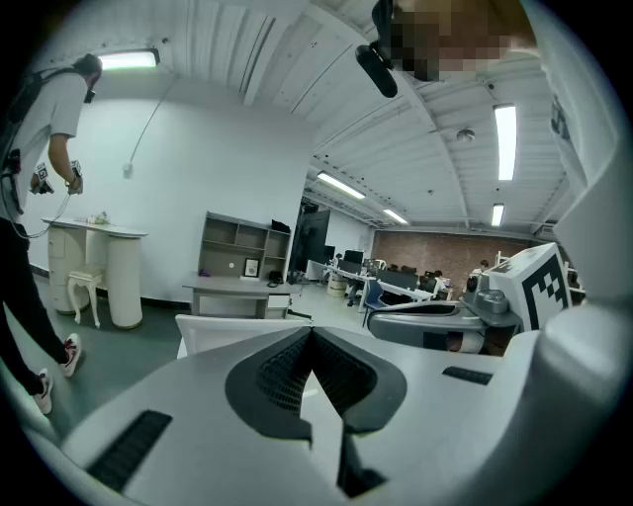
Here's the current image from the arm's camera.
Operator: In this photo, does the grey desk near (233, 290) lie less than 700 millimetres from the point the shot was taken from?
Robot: No
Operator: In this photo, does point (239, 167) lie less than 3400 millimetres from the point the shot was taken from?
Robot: Yes
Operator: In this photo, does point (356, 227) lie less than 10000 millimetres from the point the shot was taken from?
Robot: Yes
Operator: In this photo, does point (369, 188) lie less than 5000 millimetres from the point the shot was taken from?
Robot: Yes
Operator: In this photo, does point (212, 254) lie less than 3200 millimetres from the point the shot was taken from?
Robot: Yes
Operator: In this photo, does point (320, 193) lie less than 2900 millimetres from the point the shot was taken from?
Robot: No
